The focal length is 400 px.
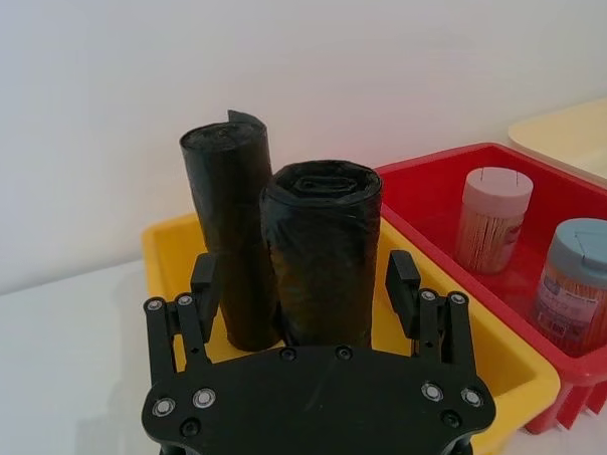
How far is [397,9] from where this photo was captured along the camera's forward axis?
396 mm

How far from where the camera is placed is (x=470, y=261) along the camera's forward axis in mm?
378

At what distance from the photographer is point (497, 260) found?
0.37 metres

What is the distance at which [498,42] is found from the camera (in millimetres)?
471

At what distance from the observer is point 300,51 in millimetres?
372

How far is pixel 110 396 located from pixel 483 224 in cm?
33.5

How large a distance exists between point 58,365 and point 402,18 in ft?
1.47

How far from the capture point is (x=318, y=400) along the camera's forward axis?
0.10 meters

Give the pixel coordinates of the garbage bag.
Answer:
(320, 251)

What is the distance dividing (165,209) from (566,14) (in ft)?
1.75

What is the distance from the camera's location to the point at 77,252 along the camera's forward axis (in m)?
0.39

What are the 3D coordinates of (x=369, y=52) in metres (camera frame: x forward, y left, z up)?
(0.405, -0.067, 0.179)

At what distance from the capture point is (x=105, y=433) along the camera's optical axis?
26.4 centimetres

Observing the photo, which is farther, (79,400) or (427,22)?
(427,22)

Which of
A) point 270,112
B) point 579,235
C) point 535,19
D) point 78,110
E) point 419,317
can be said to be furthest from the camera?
point 535,19

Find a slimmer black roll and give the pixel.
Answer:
(230, 222)

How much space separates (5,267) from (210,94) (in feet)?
0.84

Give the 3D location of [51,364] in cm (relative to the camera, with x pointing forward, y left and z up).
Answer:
(31.0, 20.1, -10.9)

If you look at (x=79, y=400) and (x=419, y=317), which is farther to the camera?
(x=79, y=400)
